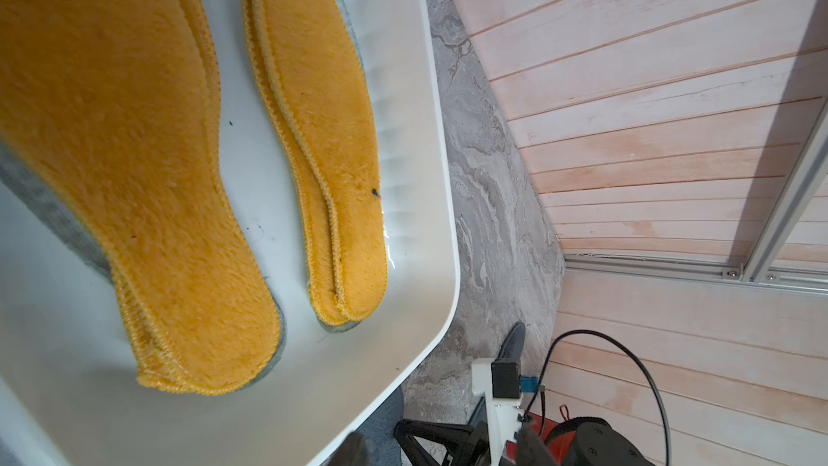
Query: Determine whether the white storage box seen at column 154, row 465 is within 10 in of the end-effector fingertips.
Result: yes
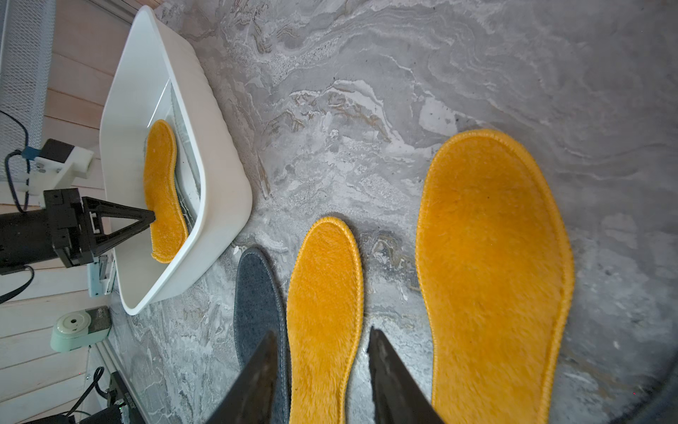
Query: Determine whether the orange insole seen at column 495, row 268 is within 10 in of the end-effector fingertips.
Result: yes
